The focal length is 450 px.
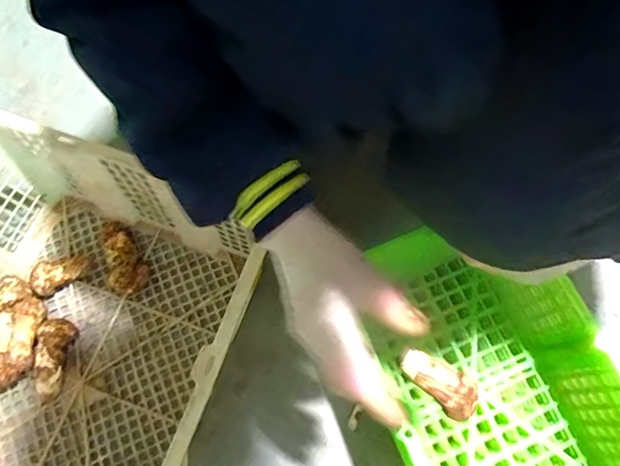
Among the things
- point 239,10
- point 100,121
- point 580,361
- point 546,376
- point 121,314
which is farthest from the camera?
point 100,121

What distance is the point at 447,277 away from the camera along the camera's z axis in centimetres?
55.1

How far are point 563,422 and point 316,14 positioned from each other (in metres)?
0.492

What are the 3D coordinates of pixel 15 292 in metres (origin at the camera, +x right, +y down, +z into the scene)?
(-0.346, 0.070, 0.548)

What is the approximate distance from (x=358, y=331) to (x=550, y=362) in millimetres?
322

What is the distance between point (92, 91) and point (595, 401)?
74.8cm

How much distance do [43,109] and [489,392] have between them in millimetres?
698

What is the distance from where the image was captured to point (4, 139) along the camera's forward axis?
52.0 centimetres

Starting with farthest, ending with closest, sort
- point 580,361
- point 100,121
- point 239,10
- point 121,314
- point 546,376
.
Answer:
point 100,121
point 121,314
point 546,376
point 580,361
point 239,10

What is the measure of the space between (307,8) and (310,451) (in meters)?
0.476

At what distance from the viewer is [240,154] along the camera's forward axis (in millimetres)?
298

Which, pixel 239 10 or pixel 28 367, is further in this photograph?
pixel 28 367

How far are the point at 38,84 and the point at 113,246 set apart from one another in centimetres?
29.1

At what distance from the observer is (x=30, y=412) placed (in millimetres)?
544

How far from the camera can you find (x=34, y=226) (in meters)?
0.602

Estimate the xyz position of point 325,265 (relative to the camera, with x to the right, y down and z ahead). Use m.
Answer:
(0.011, 0.023, 0.318)

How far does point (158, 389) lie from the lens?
1.786 ft

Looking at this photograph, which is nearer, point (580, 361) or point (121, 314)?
point (580, 361)

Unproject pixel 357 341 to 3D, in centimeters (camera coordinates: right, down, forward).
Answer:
(3.3, 7.4, 30.8)

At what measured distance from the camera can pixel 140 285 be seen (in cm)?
57.9

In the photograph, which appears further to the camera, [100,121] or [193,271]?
[100,121]

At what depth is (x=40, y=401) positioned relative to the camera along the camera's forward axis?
545mm

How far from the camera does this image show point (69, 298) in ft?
1.915
